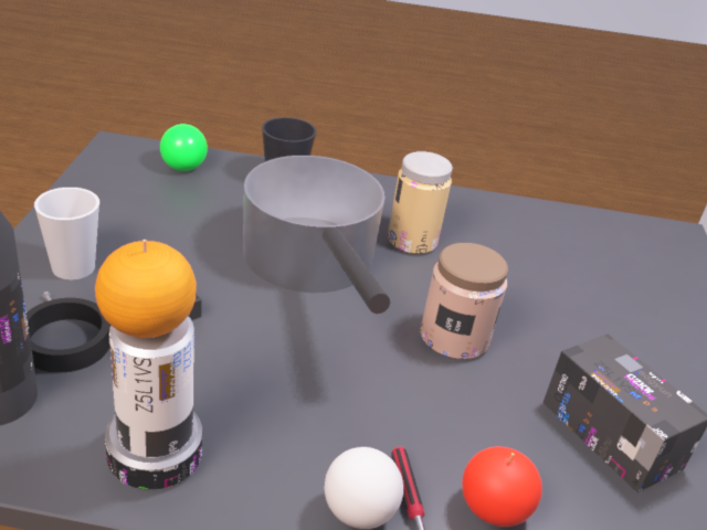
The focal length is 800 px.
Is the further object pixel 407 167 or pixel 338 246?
pixel 407 167

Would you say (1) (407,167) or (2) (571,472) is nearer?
(2) (571,472)

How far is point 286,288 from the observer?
945 mm

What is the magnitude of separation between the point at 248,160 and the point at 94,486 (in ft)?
2.050

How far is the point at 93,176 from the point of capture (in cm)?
110.3

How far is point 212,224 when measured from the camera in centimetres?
103.9

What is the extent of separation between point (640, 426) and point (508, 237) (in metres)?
0.412

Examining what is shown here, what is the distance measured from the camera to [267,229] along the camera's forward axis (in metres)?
0.910

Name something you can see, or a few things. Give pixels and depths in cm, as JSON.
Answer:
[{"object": "ball", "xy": [183, 147], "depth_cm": 110.0}, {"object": "box", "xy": [625, 412], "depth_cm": 74.6}, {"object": "pot", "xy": [307, 245], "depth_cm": 90.4}]

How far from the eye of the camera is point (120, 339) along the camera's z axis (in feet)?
1.990

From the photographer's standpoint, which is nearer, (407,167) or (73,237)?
(73,237)

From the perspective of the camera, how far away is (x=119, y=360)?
2.002 feet

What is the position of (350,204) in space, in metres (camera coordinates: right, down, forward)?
(-0.004, -0.079, 1.043)

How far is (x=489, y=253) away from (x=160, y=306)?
0.408 m

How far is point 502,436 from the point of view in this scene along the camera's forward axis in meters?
0.793

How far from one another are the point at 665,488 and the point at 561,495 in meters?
0.105

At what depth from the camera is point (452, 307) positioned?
0.838 meters

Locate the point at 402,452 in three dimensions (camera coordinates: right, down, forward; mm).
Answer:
(45, 173, 740)
